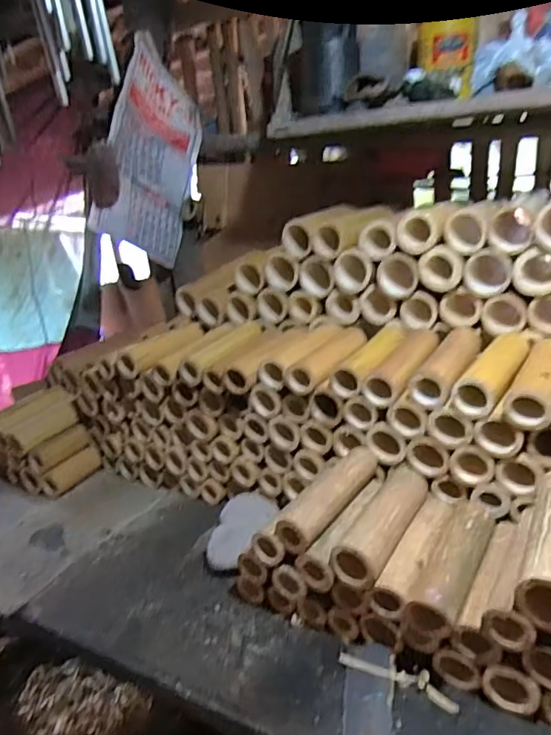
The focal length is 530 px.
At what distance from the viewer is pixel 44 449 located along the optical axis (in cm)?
107.4

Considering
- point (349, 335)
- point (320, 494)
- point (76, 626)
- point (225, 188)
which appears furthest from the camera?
point (225, 188)

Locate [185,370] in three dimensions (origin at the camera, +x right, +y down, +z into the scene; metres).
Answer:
(-0.149, 0.006, 0.874)

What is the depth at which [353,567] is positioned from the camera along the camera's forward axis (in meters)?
0.592

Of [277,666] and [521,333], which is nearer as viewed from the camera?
[277,666]

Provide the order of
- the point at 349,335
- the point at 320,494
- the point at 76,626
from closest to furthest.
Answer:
the point at 320,494 → the point at 76,626 → the point at 349,335

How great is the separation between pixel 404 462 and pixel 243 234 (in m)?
0.772

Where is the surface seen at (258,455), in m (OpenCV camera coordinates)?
(-0.029, 0.145, 0.875)

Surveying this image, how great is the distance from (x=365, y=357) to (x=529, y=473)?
25.7 cm

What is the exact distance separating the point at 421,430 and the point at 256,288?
42.6 centimetres

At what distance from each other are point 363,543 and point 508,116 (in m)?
0.830

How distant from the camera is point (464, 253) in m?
0.760

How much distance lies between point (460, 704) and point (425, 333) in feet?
1.599

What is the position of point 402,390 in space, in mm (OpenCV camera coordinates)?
(166, 30, 692)

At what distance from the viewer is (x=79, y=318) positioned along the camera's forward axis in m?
1.435

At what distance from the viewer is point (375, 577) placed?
58.5cm

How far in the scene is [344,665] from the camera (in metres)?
0.606

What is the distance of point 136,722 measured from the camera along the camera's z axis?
0.959m

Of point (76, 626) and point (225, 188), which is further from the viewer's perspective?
point (225, 188)

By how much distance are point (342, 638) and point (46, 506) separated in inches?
24.78

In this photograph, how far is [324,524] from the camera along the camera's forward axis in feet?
2.105

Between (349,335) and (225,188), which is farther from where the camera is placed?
(225,188)

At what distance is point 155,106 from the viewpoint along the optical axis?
116.0 cm
